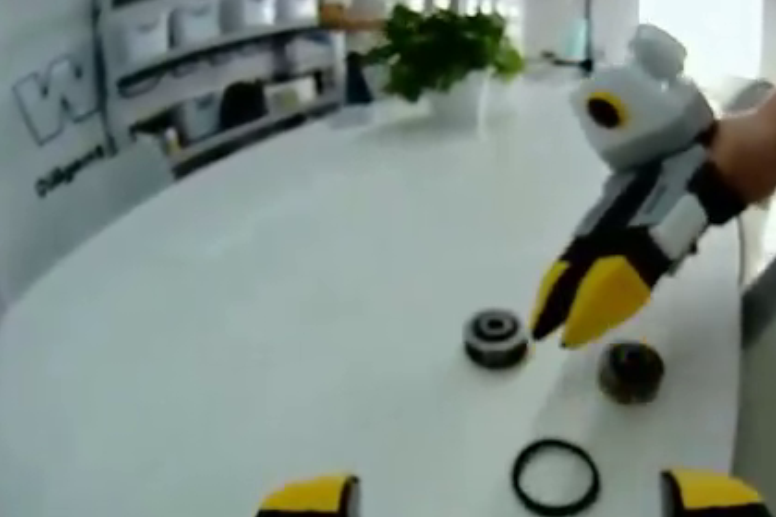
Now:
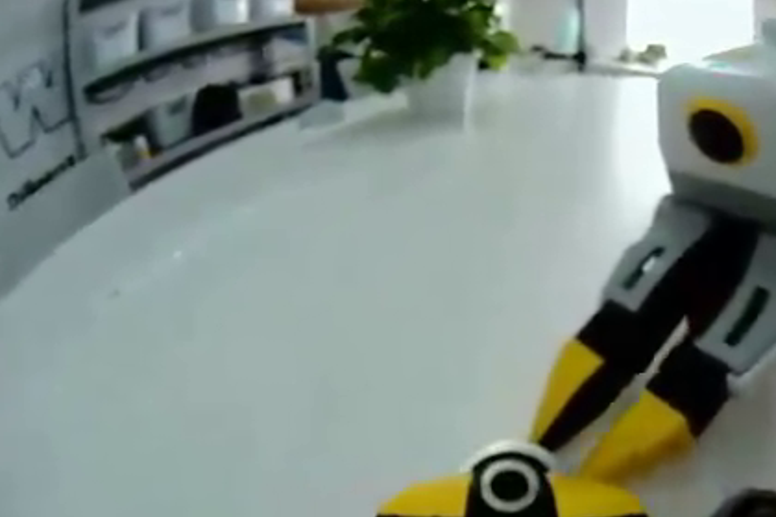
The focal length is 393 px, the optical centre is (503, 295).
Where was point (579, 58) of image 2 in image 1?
[586, 65]
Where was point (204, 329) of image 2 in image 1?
[292, 270]
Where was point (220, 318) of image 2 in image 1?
[305, 263]
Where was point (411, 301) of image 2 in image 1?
[441, 251]
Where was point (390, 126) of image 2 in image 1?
[414, 131]
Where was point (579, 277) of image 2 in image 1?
[550, 240]
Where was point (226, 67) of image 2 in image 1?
[251, 65]
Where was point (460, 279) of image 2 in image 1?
[473, 240]
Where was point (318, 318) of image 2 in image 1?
[380, 261]
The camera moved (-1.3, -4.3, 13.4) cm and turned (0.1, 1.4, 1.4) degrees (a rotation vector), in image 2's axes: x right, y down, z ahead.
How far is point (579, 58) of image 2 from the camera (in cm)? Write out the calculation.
In image 1: (586, 65)
Lens distortion: too large to triangulate
Depth ≈ 172.4 cm
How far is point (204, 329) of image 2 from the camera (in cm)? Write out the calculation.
In image 1: (292, 270)
Lens distortion: too large to triangulate
Depth ≈ 21.4 cm
